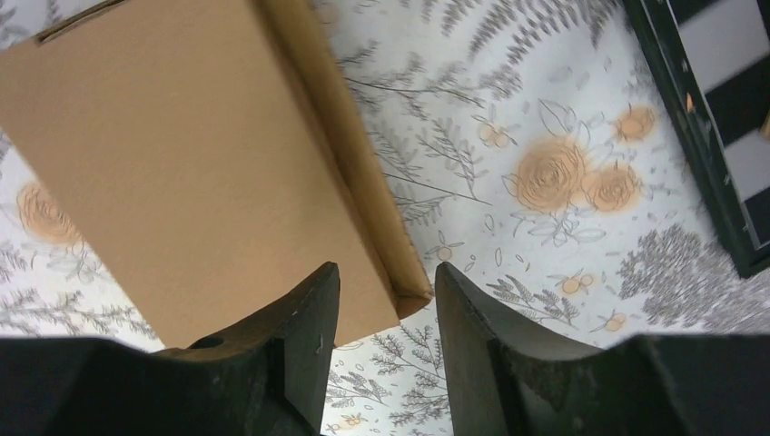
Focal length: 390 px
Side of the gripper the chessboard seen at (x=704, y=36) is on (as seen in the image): right
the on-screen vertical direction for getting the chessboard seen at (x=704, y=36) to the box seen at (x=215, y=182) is down
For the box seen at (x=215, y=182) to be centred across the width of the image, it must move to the right.
